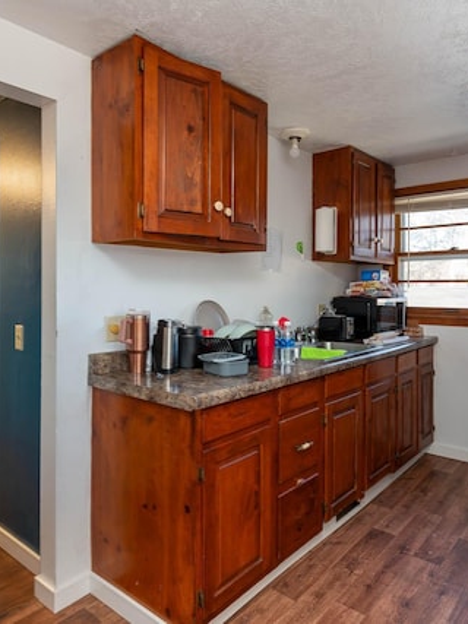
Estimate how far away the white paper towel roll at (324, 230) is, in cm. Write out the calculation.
Endpoints: (325, 206), (325, 255)
True span ≈ 35.1 cm
Apparent span = 255 - 206 = 49 px
Focal length ≈ 440 px
Distance = focal length · true span / apparent span = 440 · 35.1 / 49 = 315.2 cm
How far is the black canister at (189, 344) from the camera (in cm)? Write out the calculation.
Endpoints: (189, 325), (189, 368)
True span ≈ 20.1 cm
Apparent span = 368 - 325 = 43 px
Distance = focal length · true span / apparent span = 440 · 20.1 / 43 = 205.7 cm
